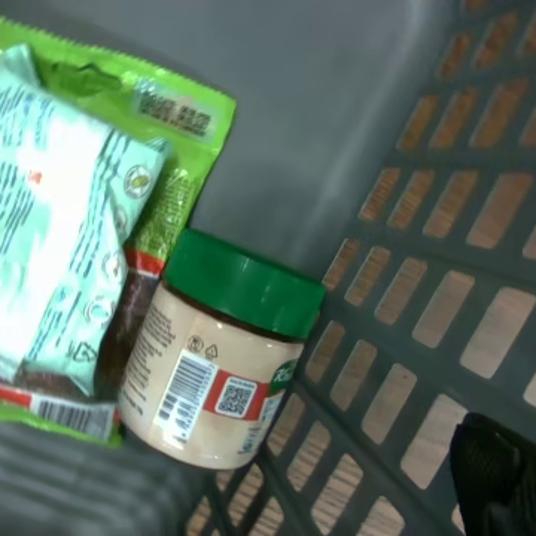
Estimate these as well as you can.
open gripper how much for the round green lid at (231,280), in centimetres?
2.4 cm
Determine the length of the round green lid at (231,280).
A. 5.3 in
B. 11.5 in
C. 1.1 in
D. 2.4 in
D
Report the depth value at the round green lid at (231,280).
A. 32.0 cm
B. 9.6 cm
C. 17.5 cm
C
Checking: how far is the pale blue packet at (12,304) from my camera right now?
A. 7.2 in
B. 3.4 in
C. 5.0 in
A
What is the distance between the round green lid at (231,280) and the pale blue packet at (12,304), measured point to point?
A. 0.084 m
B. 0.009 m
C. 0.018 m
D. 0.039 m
A
